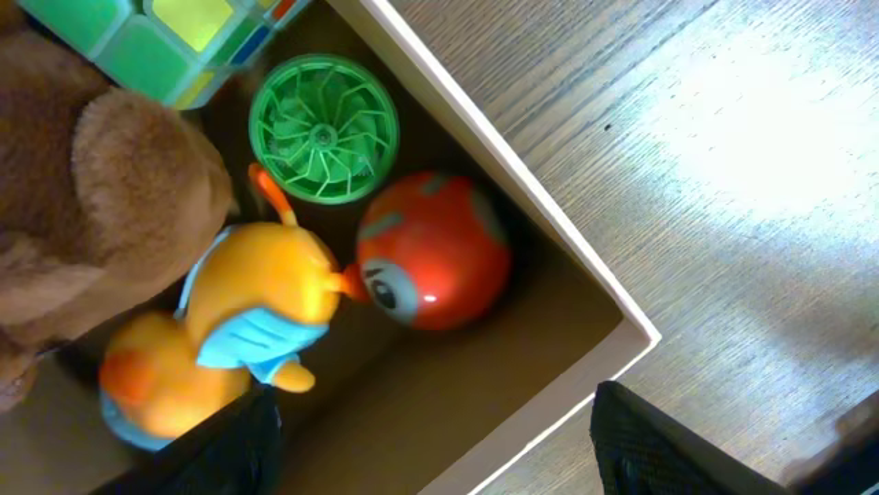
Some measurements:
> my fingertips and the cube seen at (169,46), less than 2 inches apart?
No.
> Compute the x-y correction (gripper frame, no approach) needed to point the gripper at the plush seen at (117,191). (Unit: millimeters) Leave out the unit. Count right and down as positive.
-75, -39
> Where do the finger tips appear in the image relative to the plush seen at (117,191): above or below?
Below.
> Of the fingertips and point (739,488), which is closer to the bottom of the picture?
Point (739,488).
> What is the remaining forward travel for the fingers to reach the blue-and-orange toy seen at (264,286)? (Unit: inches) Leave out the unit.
2.4
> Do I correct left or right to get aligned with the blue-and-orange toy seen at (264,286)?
left
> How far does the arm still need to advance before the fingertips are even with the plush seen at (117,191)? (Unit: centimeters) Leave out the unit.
2.7
